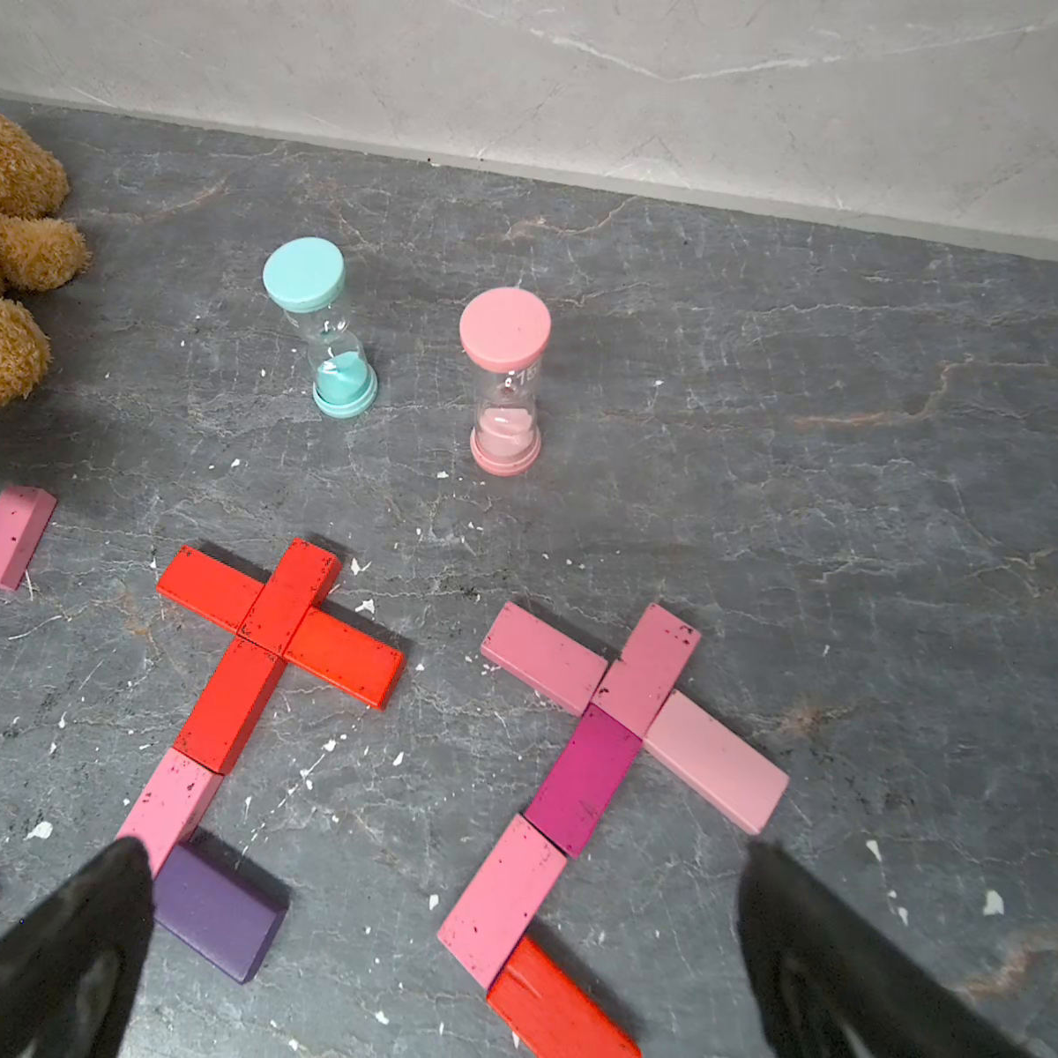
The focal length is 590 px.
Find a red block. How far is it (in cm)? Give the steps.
Pixel: (334, 651)
Edge pixels: (296, 632), (394, 683)
Apparent size = √((394 - 296)² + (683 - 632)²) = 110 px
Physical size ≈ 6.1 cm
Distance = focal length · physical size / apparent size = 590 · 6.1 / 110 = 32.7 cm
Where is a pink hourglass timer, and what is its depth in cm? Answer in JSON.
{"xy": [504, 321], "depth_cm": 28.6}
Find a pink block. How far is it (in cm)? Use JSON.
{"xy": [504, 894], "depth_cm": 26.4}
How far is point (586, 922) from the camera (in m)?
0.266
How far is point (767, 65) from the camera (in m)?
0.394
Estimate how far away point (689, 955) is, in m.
0.258
